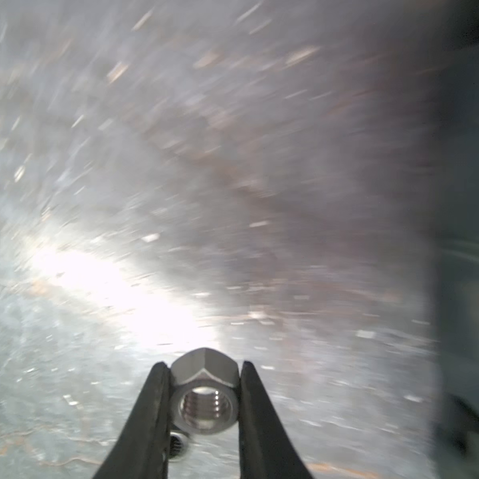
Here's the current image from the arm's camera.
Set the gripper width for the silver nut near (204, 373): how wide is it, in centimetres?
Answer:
1.9 cm
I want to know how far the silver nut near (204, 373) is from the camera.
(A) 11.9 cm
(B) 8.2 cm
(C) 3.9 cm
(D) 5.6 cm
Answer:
B
